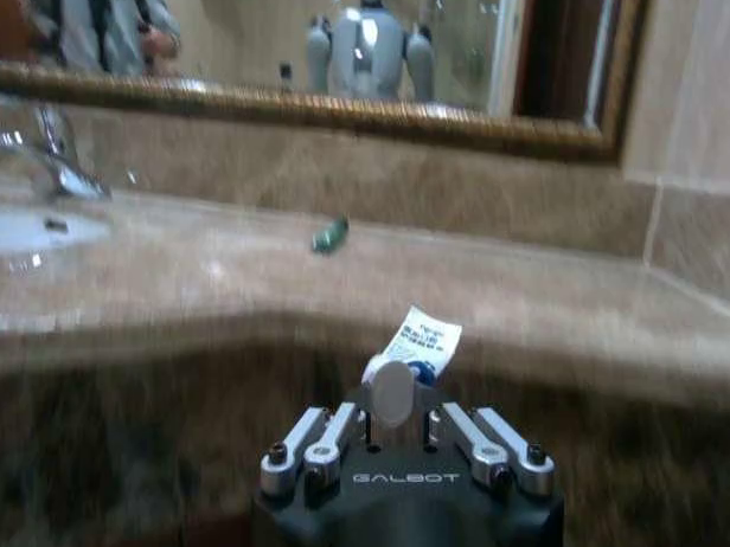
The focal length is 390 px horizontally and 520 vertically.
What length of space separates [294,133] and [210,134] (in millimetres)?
174

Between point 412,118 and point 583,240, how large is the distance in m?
0.372

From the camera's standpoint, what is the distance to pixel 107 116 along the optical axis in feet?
2.621

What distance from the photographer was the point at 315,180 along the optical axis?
0.770m

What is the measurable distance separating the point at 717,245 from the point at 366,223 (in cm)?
56.8

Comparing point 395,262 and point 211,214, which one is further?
point 211,214

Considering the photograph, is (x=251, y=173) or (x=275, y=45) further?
(x=275, y=45)

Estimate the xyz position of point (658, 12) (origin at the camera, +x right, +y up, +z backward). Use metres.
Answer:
(0.521, 0.348, -0.670)

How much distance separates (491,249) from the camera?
2.301ft

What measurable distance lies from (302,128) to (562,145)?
1.602ft

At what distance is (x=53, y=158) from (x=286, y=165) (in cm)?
41.2

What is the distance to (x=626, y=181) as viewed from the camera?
27.59 inches

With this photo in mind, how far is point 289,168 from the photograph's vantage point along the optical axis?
0.773 m

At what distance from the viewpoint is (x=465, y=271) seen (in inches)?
22.06

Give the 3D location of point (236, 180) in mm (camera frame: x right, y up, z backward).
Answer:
(-263, 142, -789)

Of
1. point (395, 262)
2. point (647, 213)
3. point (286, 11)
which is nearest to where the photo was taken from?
point (395, 262)

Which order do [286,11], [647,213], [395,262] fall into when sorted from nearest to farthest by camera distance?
[395,262] → [647,213] → [286,11]

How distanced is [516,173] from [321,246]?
39.6 centimetres

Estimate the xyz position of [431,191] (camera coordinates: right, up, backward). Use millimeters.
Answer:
(129, 120, -746)

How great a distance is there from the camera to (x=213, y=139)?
0.781 m

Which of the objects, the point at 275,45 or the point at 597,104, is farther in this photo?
the point at 275,45

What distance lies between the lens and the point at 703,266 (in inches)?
22.89

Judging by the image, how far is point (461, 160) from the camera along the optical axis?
731 mm
